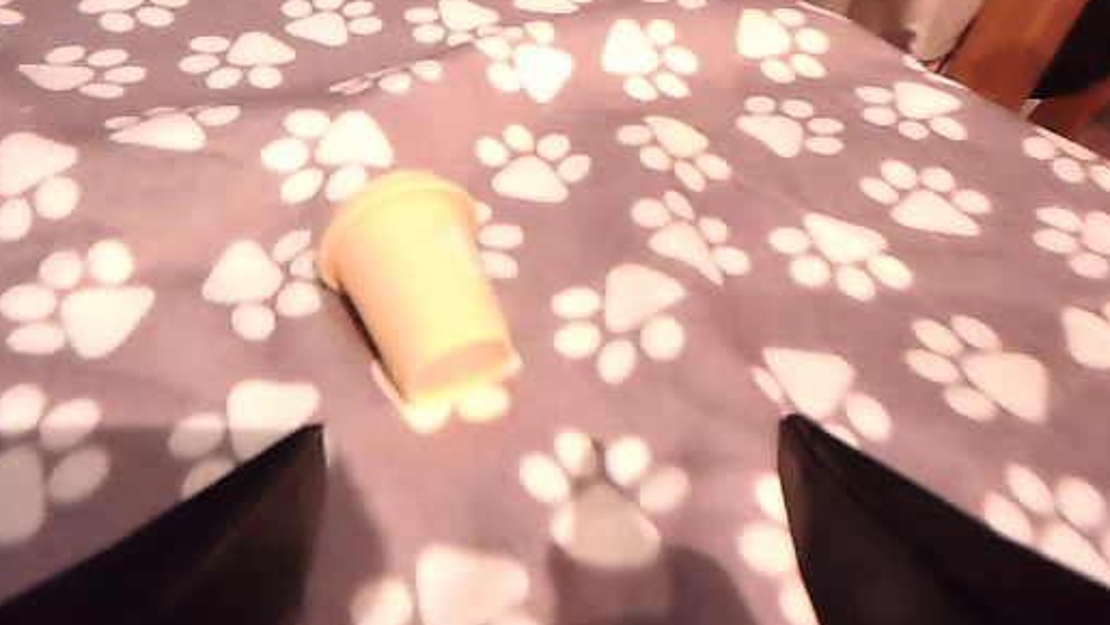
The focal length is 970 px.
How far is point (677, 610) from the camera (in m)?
0.170
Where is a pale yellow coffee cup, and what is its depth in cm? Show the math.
Pixel: (399, 248)
Endpoints: (380, 177), (442, 399)
Size in the image = √((442 − 380)² + (399 − 177)²) = 230 px
Physical size ≈ 4.9 cm
Distance from the camera = focal length × physical size / size in the image = 970 × 4.9 / 230 = 20.7 cm
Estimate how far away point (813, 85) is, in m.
0.314
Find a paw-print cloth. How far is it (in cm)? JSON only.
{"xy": [93, 151], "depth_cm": 24.4}
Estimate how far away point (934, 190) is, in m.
0.278
